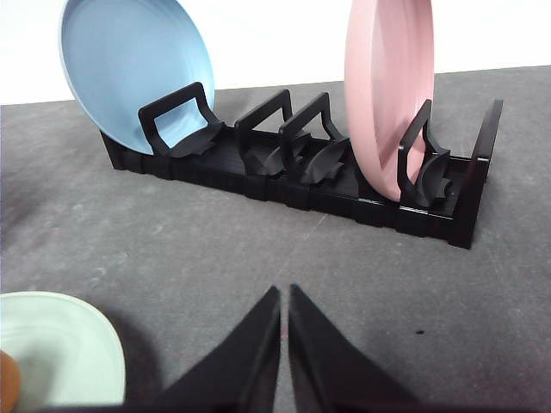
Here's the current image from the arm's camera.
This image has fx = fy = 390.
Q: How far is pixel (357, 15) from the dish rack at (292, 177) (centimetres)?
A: 15.7
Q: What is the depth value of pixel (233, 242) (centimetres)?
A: 33.8
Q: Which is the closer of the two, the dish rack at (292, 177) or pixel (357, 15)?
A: pixel (357, 15)
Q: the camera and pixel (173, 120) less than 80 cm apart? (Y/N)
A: Y
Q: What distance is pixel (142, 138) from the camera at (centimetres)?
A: 44.2
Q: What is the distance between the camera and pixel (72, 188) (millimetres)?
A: 443
